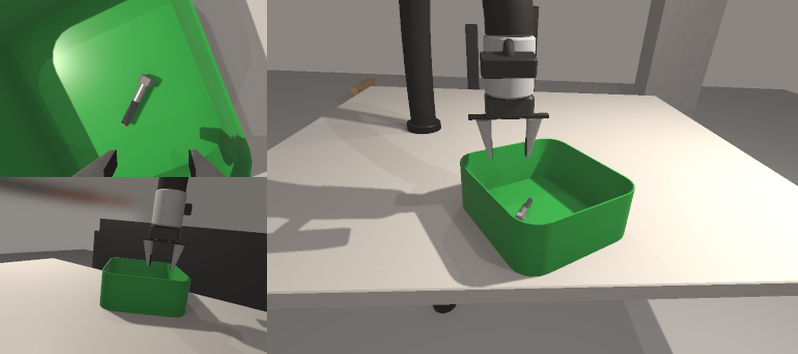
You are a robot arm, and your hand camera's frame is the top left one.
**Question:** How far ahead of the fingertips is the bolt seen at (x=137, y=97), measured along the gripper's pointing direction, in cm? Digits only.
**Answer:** 8.2

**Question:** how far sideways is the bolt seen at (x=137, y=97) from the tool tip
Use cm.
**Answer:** left: 2.2

